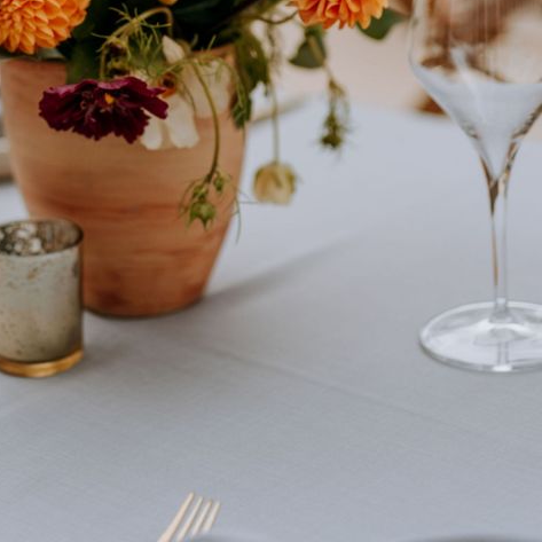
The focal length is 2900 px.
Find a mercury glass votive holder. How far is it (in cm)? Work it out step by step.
Location: (32, 296)
Edges: (29, 221), (37, 376)
Size in the image = √((37 - 29)² + (376 - 221)²) = 155 px
True size ≈ 7.0 cm
Distance = focal length · true size / size in the image = 2900 · 7.0 / 155 = 131.0 cm
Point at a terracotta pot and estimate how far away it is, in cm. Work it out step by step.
Location: (117, 198)
Edges: (1, 81), (203, 284)
Size in the image = √((203 - 1)² + (284 - 81)²) = 286 px
True size ≈ 13.2 cm
Distance = focal length · true size / size in the image = 2900 · 13.2 / 286 = 133.8 cm
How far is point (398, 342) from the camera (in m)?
1.311
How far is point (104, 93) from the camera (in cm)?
123.3
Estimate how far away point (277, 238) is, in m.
1.434
